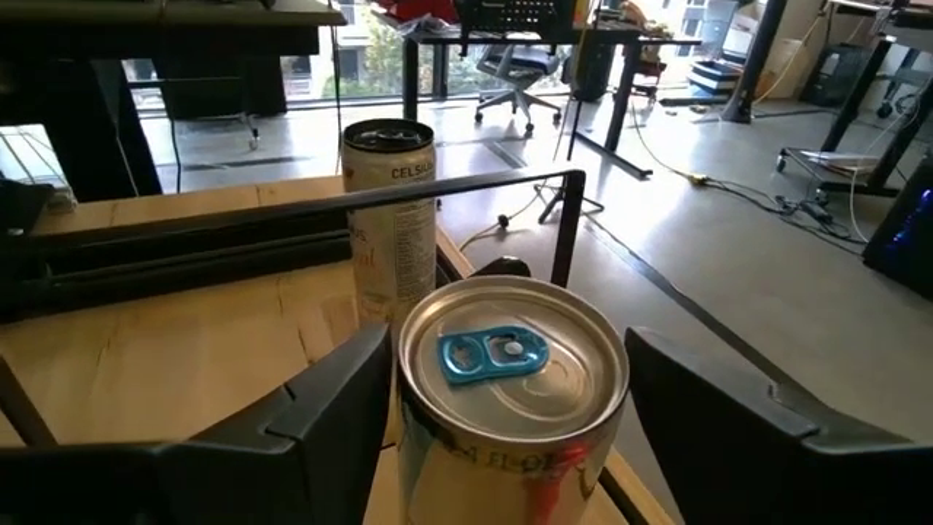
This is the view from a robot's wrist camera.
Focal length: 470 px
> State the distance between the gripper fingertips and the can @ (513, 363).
0.011 m.
